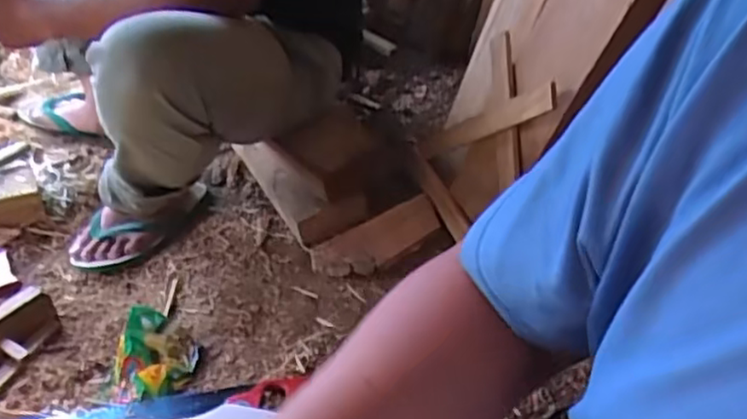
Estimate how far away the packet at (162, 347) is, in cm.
91.2
